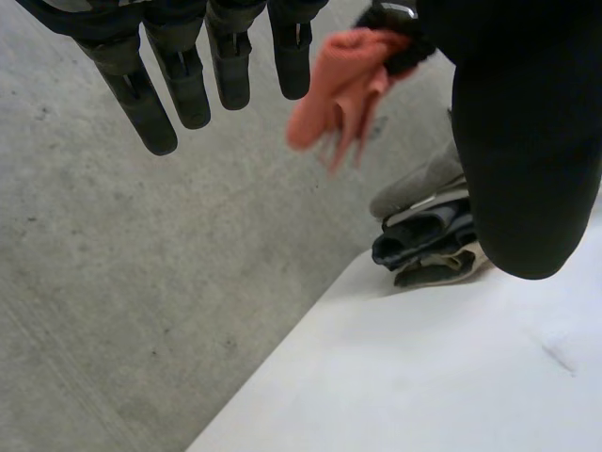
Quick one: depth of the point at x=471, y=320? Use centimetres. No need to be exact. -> 45cm
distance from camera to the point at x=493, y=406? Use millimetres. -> 330mm
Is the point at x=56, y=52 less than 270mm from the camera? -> no
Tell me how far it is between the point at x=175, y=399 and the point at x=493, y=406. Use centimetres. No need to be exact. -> 48cm
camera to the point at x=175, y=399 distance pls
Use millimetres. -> 597mm
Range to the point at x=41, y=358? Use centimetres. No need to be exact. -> 50cm
